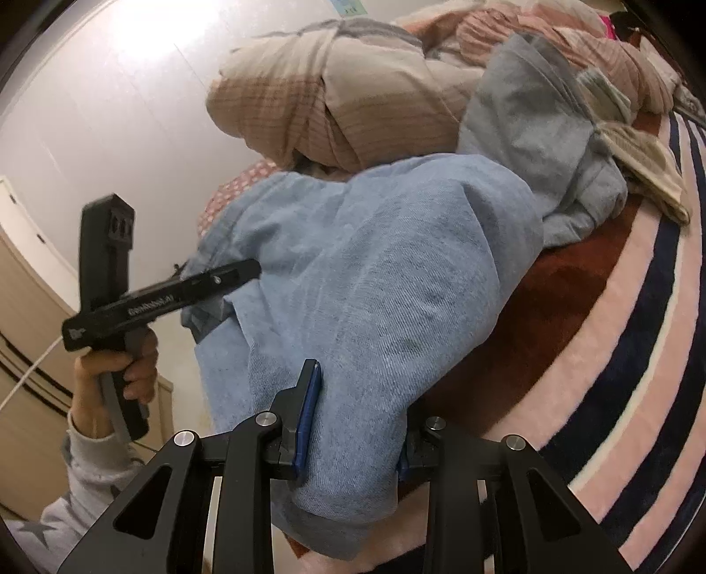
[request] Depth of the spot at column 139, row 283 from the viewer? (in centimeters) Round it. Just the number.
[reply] 168
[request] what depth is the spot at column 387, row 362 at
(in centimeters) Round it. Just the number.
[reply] 8
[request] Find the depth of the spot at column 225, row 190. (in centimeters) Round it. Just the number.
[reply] 73
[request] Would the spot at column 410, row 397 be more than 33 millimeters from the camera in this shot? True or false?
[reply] true
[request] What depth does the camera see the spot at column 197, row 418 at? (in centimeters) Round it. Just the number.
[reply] 93
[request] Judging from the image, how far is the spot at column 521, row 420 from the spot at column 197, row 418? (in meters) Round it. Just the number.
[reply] 1.16
